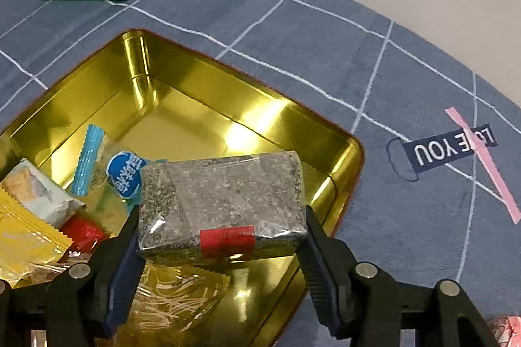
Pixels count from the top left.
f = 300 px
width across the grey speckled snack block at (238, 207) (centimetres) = 3.6
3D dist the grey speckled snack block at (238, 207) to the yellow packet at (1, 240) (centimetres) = 12.0
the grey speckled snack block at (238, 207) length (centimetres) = 5.6
